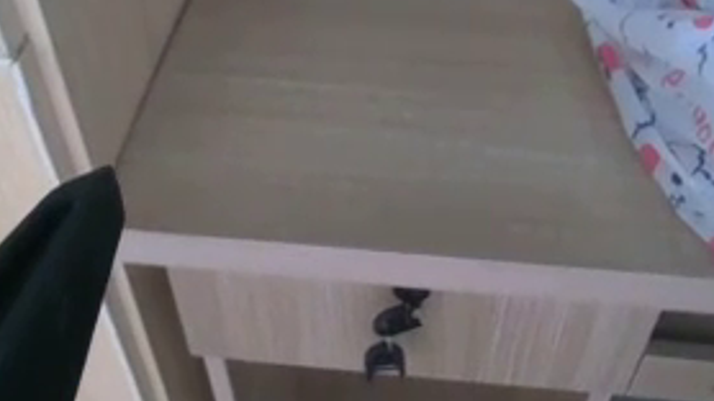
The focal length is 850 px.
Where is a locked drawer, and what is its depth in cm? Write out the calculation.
Position in the image: (260, 317)
Edge pixels: (180, 313), (643, 351)
Size in the image = sqrt((643 - 180)**2 + (351 - 313)**2) = 465 px
True size ~ 28.2 cm
Distance from the camera = focal length * true size / size in the image = 850 * 28.2 / 465 = 51.5 cm
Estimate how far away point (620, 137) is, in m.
0.50
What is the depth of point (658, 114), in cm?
46.0
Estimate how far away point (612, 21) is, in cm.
49.5
